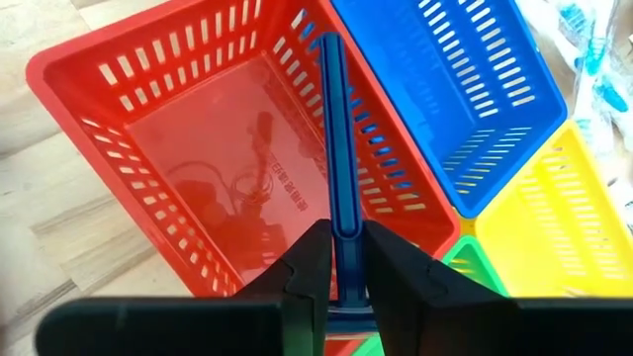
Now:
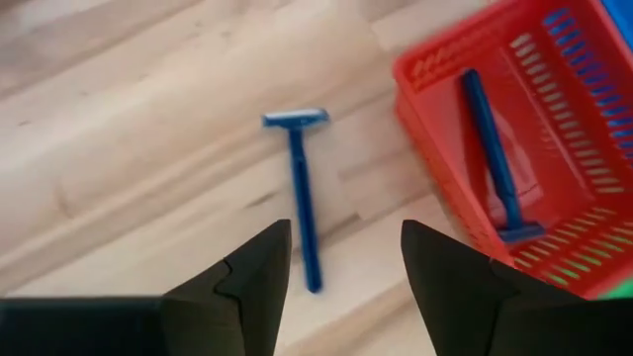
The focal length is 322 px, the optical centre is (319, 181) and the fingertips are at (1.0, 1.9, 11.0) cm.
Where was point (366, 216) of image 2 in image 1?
[84, 283]
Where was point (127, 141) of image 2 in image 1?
out of view
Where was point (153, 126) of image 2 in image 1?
out of view
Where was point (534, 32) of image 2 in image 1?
[287, 34]
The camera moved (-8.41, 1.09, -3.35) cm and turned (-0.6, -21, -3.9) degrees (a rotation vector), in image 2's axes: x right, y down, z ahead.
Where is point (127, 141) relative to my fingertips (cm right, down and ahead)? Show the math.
Match in image 1: out of view, so can't triangulate
Depth by eye ≈ 19.8 cm
Right of the camera ≈ -12.0 cm
Down from the camera ≈ -2.5 cm
Offset = (right, down, depth) - fingertips = (-12.0, -2.5, 19.8) - (1.0, 1.9, 11.0) = (-13.0, -4.4, 8.8) cm
Between the fingers? no
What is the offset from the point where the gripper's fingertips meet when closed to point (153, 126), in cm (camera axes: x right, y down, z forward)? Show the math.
Match in image 1: out of view, so can't triangulate
Depth by eye ≈ 20.0 cm
Right of the camera = (x - centre x) × depth / focal length = (153 - 319) × 20.0 / 322 = -10.3 cm
Down from the camera = (y - centre y) × depth / focal length = (126 - 181) × 20.0 / 322 = -3.4 cm
Offset = (right, down, depth) - fingertips = (-10.3, -3.4, 20.0) - (1.0, 1.9, 11.0) = (-11.3, -5.3, 9.0) cm
Between the fingers? no
